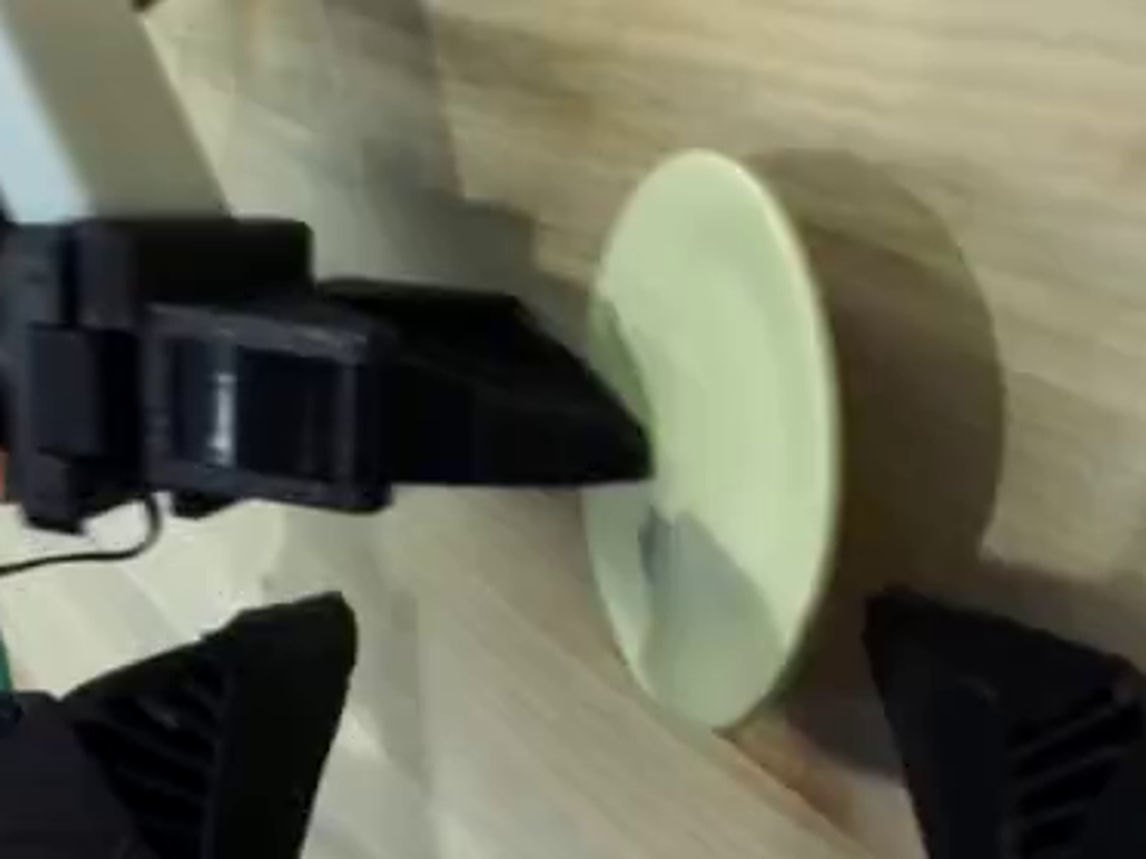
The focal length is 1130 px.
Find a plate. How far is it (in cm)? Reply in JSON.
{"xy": [728, 432], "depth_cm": 21.6}
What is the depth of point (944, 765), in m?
0.176
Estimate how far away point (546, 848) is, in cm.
32.4
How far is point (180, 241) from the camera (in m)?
0.238
